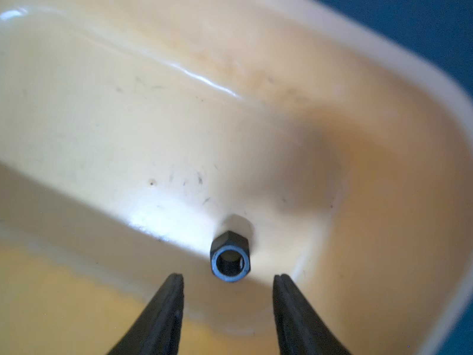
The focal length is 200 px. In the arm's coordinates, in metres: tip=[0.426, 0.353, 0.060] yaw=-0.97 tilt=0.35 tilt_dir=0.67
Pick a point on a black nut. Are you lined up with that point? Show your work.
Black nut: pixel (231, 258)
Spot straight below the gripper: (225, 252)
Offset right in the picture ~ 0.004 m
Offset up in the picture ~ -0.004 m
Picture right, in the arm's axes = (cos(yaw), sin(yaw)) = (cos(-0.97), sin(-0.97)) = (0.565, -0.825)
Picture up, in the arm's axes = (-sin(yaw), cos(yaw)) = (0.825, 0.565)
Move = offset right * picture right + offset up * picture up = 0.004 * (0.565, -0.825) + (-0.004) * (0.825, 0.565) = (-0.001, -0.006) m
New position = tip + move = (0.426, 0.353) + (-0.001, -0.006) = (0.425, 0.347) m
Distance to move = sqrt((-0.001)**2 + (-0.006)**2) = 0.006 m
Lined up (within 0.02 m)? 0.006 < 0.02, so yes
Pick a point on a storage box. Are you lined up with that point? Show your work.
Storage box: pixel (118, 123)
Spot straight below the gripper: (225, 252)
Offset right in the picture ~ -0.067 m
Offset up in the picture ~ 0.076 m
Picture right, in the arm's axes = (cos(yaw), sin(yaw)) = (cos(-0.97), sin(-0.97)) = (0.565, -0.825)
Picture up, in the arm's axes = (-sin(yaw), cos(yaw)) = (0.825, 0.565)
Move = offset right * picture right + offset up * picture up = -0.067 * (0.565, -0.825) + 0.076 * (0.825, 0.565) = (0.025, 0.098) m
New position = tip + move = (0.426, 0.353) + (0.025, 0.098) = (0.451, 0.451) m
Distance to move = sqrt(0.025**2 + 0.098**2) = 0.101 m
Lined up (within 0.02 m)? 0.101 >= 0.02, so no
